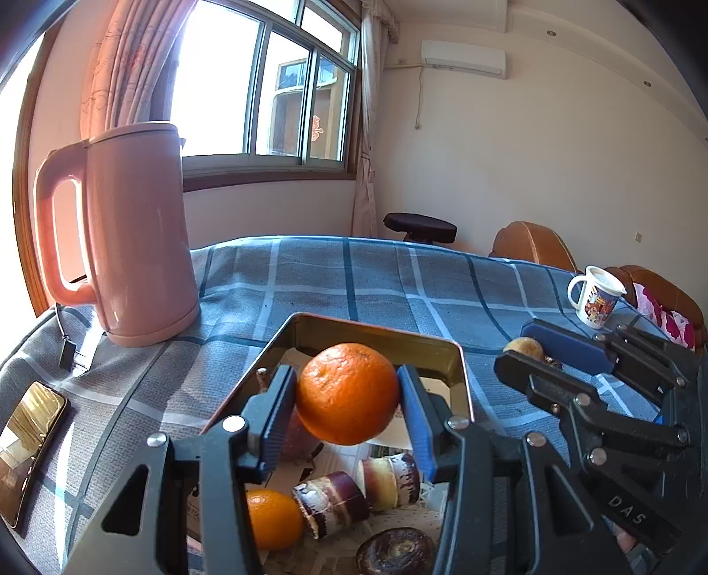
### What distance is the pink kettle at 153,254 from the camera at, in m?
The camera sees the pink kettle at 153,254 at a depth of 0.22 m.

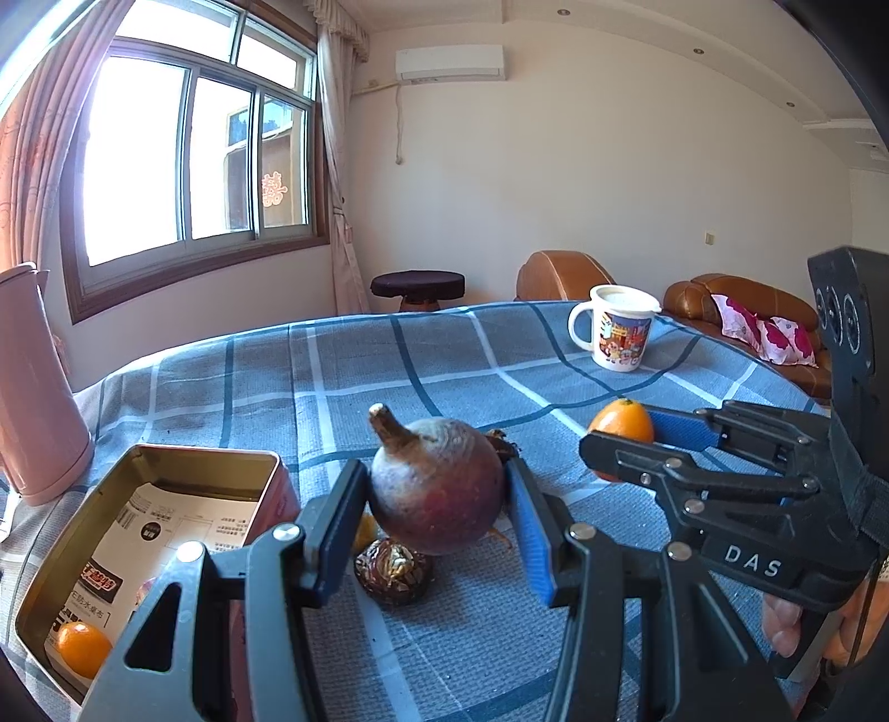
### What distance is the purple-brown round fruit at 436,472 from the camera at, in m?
The camera sees the purple-brown round fruit at 436,472 at a depth of 0.10 m.

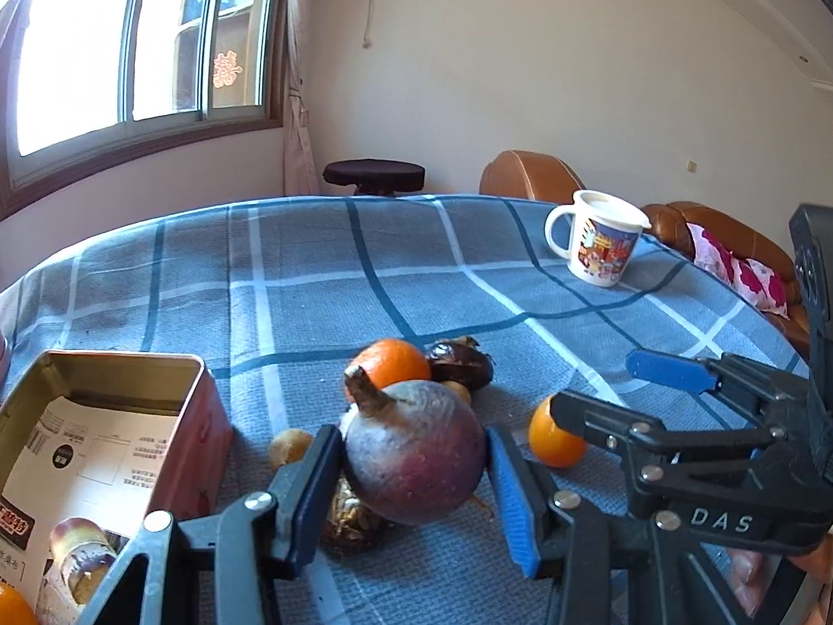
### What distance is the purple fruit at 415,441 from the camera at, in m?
The camera sees the purple fruit at 415,441 at a depth of 0.10 m.

